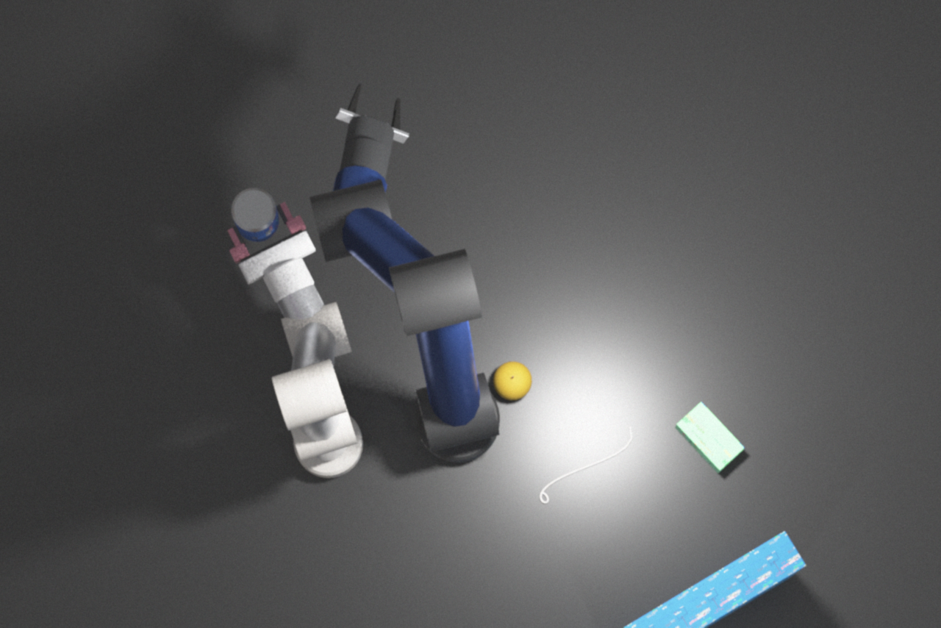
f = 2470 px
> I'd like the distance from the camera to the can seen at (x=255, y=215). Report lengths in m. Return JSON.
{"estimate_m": 3.65}
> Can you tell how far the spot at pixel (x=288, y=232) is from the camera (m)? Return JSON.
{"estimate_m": 3.87}
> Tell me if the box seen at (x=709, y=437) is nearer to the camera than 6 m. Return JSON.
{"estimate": true}
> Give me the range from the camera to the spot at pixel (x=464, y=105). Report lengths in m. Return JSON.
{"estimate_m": 3.91}
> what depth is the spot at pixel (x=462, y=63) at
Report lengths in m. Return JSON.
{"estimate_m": 3.92}
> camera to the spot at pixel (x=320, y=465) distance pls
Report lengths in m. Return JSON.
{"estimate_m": 3.76}
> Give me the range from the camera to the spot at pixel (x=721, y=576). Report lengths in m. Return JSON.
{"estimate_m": 3.57}
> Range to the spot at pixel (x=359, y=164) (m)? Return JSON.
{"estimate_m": 3.55}
